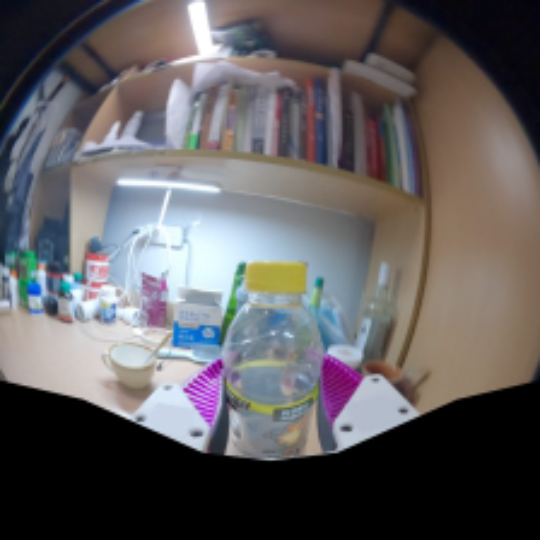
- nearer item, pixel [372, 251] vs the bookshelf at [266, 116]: The bookshelf at [266, 116].
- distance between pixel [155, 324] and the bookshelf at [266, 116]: 65.9 cm.
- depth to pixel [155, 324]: 56.6 cm.
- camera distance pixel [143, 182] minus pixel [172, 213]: -29.4 cm.
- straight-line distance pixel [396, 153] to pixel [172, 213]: 78.5 cm.
